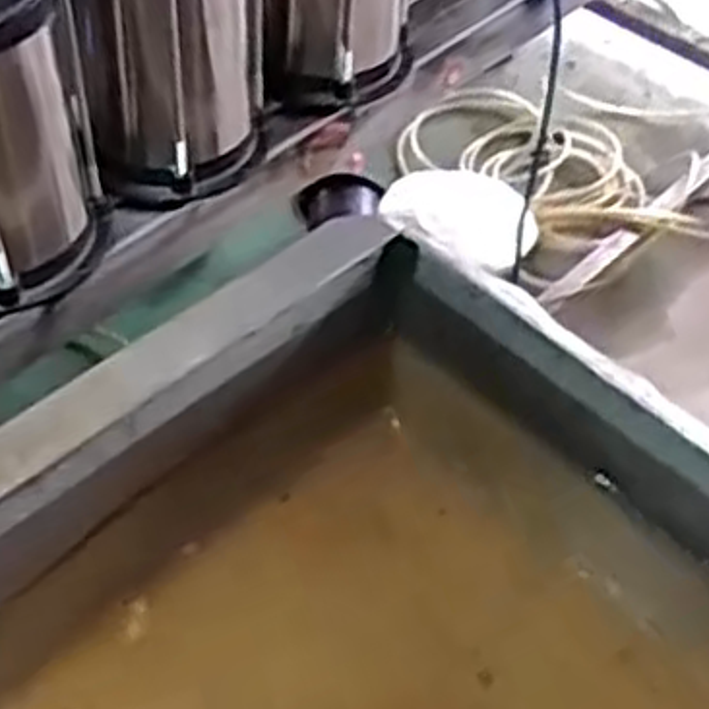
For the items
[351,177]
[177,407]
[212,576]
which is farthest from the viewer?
[351,177]

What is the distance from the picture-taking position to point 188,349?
2.486 feet

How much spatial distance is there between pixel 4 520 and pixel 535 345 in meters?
0.346

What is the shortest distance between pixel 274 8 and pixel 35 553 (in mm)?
416

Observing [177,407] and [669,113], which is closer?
[177,407]

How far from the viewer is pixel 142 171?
846mm

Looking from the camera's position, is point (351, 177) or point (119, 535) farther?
point (351, 177)

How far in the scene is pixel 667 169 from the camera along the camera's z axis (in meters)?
1.862

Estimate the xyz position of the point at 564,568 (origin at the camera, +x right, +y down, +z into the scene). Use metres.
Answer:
(0.140, 0.143, 0.844)

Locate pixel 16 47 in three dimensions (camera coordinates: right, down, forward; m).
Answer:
(-0.179, -0.162, 0.652)

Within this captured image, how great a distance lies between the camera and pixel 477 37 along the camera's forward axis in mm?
1004

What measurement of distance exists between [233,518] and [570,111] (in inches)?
52.77

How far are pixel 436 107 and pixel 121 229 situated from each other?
125.9 centimetres

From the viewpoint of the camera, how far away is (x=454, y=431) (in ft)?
2.907

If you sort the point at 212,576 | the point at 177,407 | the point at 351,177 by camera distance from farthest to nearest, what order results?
the point at 351,177, the point at 212,576, the point at 177,407

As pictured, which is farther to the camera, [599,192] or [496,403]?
[599,192]

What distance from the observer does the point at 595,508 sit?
0.854 meters

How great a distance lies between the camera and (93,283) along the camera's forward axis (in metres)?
0.820

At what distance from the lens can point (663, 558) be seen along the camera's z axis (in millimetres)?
832

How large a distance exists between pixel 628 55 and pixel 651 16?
26.3 cm

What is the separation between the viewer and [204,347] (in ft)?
2.525

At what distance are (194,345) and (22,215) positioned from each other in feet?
0.493

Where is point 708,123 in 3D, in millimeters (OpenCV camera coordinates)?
(560, -368, 1979)
